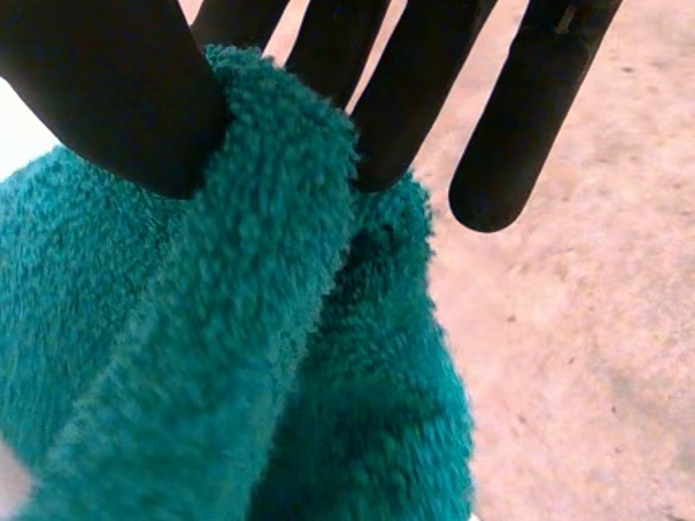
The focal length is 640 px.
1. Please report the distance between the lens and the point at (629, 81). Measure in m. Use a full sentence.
The range from the camera to the point at (629, 81) is 0.484 m.
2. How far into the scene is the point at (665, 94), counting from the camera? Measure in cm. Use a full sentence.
Relative to the camera, the point at (665, 94) sits at a depth of 47.6 cm.
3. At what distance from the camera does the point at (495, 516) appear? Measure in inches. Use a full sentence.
From where the picture was taken, the point at (495, 516) is about 20.8 in away.
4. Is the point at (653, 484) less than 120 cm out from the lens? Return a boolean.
true
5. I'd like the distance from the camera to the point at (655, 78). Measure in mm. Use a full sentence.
The depth of the point at (655, 78) is 478 mm.
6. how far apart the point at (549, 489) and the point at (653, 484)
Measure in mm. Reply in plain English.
Straight-line distance, the point at (549, 489) to the point at (653, 484): 72 mm.
